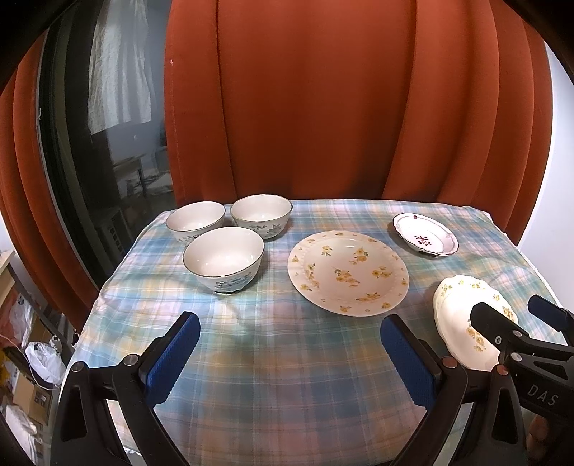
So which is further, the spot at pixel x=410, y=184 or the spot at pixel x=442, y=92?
the spot at pixel x=410, y=184

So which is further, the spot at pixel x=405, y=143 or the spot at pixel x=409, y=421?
the spot at pixel x=405, y=143

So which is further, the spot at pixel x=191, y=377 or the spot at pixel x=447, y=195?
the spot at pixel x=447, y=195

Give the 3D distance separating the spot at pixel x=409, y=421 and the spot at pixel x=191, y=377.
27.2 cm

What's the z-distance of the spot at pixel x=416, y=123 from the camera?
44.4 cm

